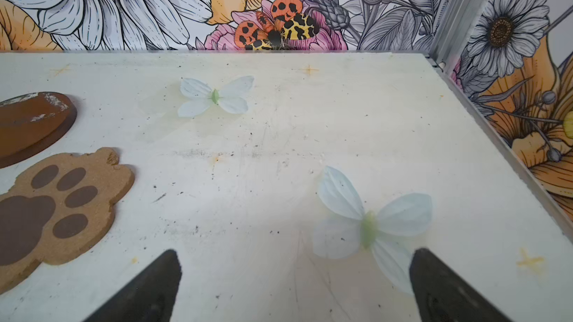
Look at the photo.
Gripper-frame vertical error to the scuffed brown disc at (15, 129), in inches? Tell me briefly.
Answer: Move the gripper 1.1 in down.
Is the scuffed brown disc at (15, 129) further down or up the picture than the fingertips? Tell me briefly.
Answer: In the picture, the scuffed brown disc at (15, 129) appears further up.
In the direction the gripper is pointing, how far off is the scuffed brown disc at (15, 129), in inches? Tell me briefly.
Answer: Something like 6.8 in.
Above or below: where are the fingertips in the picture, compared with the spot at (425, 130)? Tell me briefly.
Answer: In the picture, the fingertips are below the spot at (425, 130).
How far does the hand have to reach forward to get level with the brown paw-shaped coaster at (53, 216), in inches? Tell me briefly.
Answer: Roughly 3.3 in.
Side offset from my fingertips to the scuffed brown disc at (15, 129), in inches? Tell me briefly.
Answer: Should be 12.0 in left.
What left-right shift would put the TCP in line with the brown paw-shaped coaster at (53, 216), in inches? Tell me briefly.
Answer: 7.8 in left, approximately.
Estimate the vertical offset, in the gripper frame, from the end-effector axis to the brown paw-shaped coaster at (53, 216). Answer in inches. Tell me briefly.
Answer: It's 2.4 in down in the gripper's frame.
